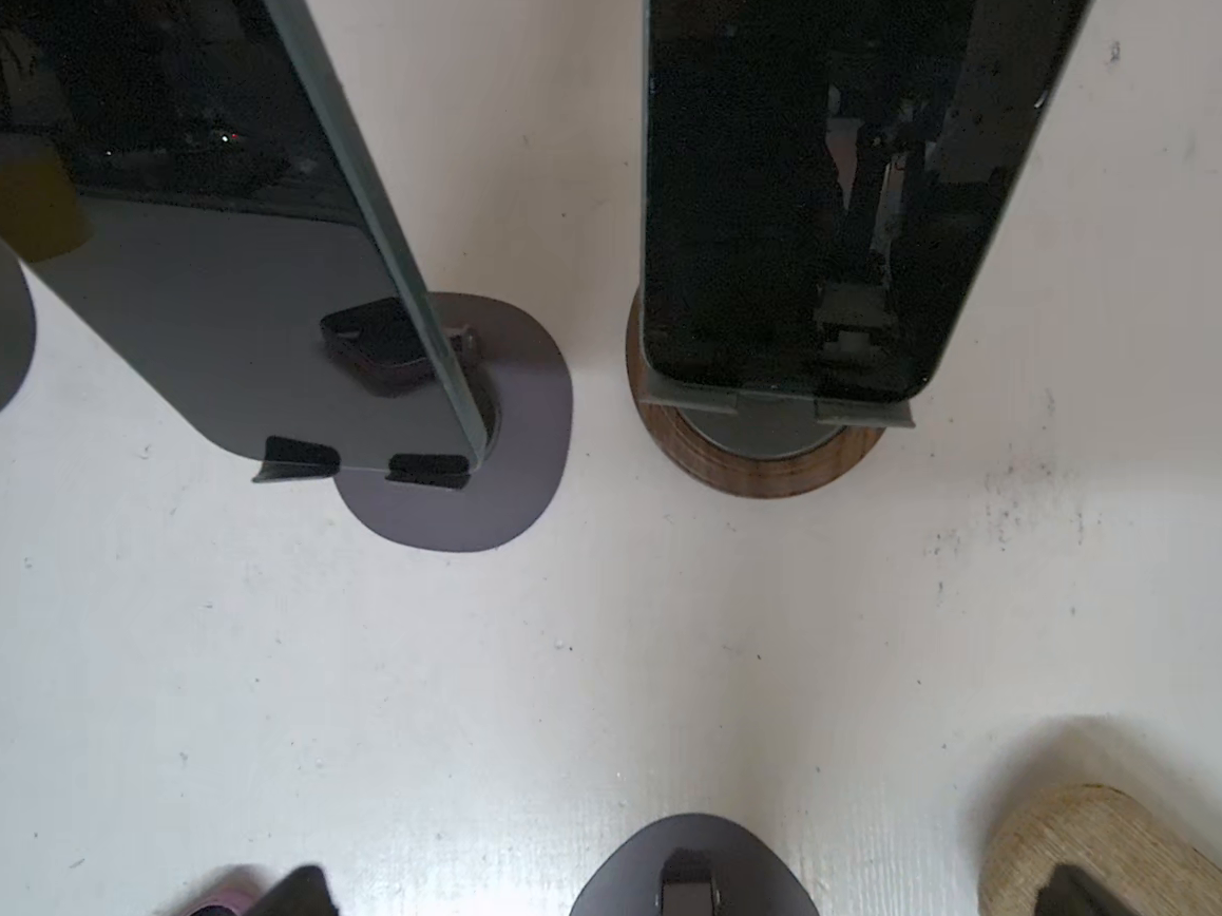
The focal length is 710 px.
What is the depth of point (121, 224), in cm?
12.1
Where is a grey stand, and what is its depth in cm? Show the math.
Pixel: (694, 903)
Endpoints: (579, 896), (808, 894)
Apparent size = sqrt((808 - 579)^2 + (896 - 894)^2) = 229 px
True size ≈ 7.5 cm
Distance = focal length * true size / apparent size = 710 * 7.5 / 229 = 23.3 cm
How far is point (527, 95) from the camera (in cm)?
24.8
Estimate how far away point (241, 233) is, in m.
0.121
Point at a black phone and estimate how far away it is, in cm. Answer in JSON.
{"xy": [863, 20], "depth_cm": 11.9}
